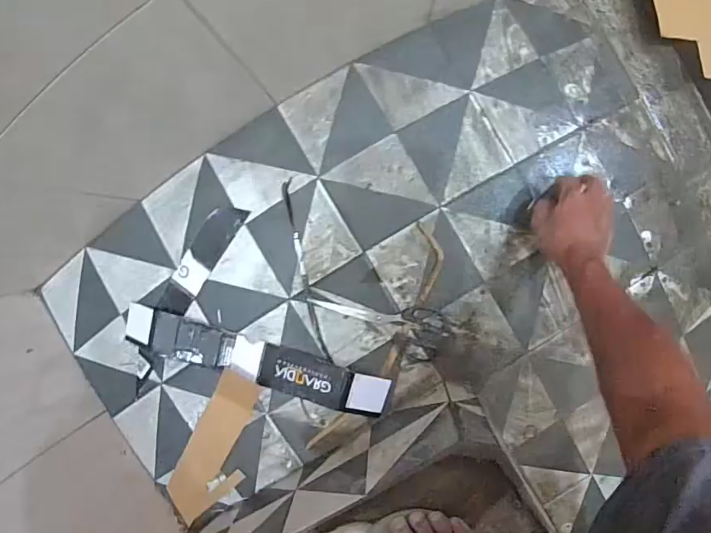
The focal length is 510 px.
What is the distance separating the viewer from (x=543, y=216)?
0.576 m

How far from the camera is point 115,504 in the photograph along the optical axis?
0.626m

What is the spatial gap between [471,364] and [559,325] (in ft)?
0.467

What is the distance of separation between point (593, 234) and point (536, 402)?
12.05 inches

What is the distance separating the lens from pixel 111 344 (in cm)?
73.2

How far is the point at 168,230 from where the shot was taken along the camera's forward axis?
718 mm

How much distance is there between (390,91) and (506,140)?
0.181 metres

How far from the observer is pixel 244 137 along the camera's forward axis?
0.705m

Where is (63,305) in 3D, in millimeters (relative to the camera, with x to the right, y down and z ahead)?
(-491, 52, 737)

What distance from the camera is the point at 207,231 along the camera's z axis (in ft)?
2.341

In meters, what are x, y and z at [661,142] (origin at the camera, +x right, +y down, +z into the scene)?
(0.473, -0.209, 0.674)

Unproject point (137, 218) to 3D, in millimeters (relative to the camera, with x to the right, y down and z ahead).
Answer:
(-337, -77, 720)

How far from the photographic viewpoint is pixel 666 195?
681mm

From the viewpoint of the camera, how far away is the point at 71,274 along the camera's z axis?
73.1 centimetres

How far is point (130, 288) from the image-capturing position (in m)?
0.726

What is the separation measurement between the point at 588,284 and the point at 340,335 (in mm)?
367
